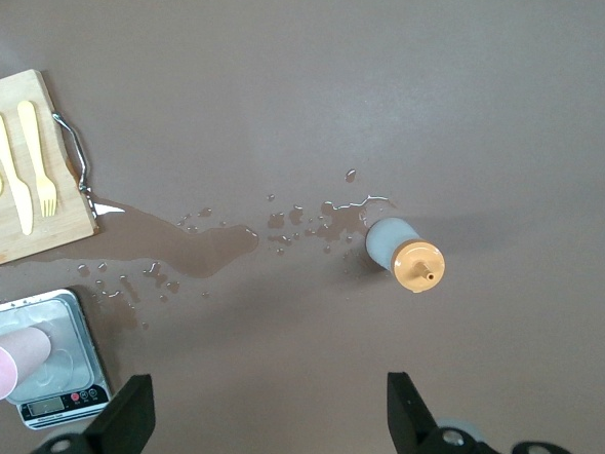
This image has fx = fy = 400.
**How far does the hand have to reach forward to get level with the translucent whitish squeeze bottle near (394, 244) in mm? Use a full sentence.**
Depth-wise, along the approach, the translucent whitish squeeze bottle near (394, 244) lies in front of the fingers by 294 mm.

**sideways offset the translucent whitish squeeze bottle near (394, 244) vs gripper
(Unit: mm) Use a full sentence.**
The horizontal offset in the image from the tool tip to the translucent whitish squeeze bottle near (394, 244) is 124 mm right.

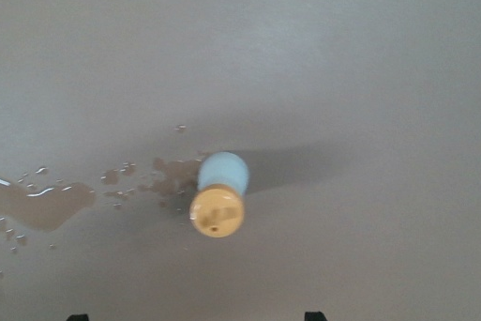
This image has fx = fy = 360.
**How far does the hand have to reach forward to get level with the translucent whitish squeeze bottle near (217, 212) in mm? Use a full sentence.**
Depth-wise, along the approach, the translucent whitish squeeze bottle near (217, 212) lies in front of the fingers by 208 mm.

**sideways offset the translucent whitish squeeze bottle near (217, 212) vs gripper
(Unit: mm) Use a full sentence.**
The horizontal offset in the image from the tool tip to the translucent whitish squeeze bottle near (217, 212) is 7 mm right.

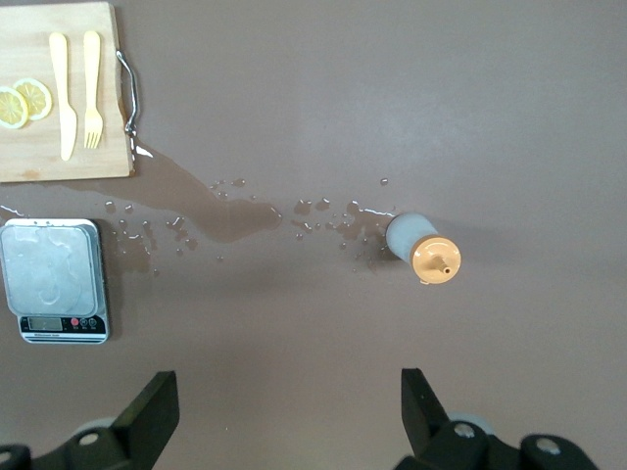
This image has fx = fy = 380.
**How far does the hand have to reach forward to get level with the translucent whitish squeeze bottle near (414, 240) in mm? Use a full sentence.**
Depth-wise, along the approach, the translucent whitish squeeze bottle near (414, 240) lies in front of the fingers by 295 mm.

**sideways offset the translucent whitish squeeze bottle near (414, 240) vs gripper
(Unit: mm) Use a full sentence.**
The horizontal offset in the image from the tool tip to the translucent whitish squeeze bottle near (414, 240) is 133 mm right.

